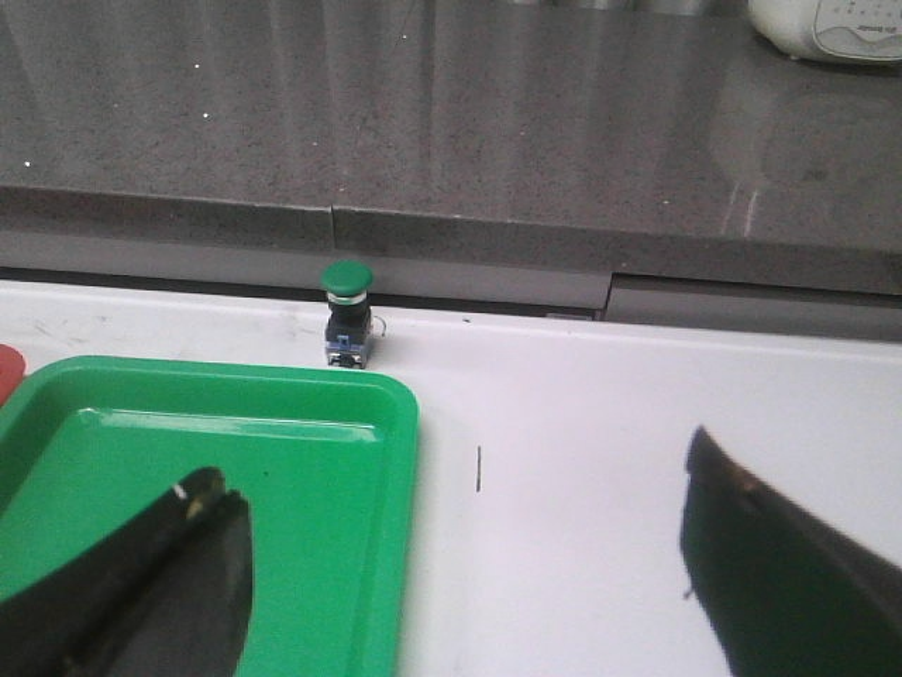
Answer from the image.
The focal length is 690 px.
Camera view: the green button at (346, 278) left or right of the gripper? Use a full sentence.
To reach the green button at (346, 278), the hand has to go left.
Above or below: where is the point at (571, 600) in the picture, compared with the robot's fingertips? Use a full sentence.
The point at (571, 600) appears below the robot's fingertips in the picture.
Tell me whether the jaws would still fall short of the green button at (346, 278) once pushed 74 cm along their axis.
No.
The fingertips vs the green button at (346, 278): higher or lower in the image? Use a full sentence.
The fingertips are lower in the image.
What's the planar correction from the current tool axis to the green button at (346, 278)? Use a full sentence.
The in-plane displacement from the gripper axis to the green button at (346, 278) amounts to 7.8 cm to the left and 7.3 cm down.
